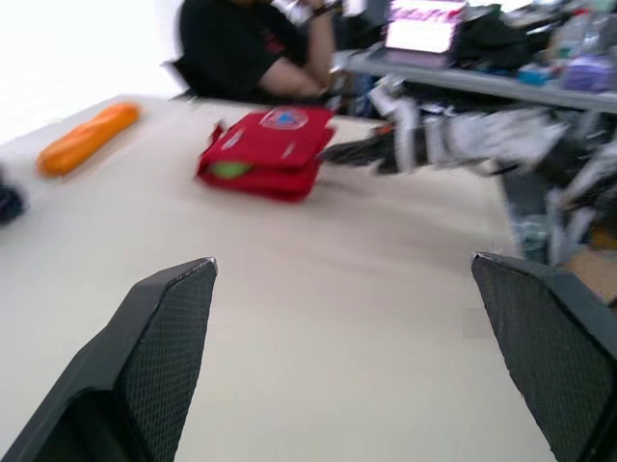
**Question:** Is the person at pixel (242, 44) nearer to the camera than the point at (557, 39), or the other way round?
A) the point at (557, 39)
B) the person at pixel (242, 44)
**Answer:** B)

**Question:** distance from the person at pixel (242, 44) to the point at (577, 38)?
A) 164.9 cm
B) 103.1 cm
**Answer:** B)

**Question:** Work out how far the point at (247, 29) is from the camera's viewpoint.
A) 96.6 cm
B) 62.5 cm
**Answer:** A)

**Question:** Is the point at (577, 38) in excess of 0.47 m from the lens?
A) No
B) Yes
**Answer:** B)

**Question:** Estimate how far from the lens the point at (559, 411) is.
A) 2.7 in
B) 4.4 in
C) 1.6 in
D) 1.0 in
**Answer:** A)

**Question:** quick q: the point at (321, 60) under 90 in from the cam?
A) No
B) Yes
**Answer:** B)

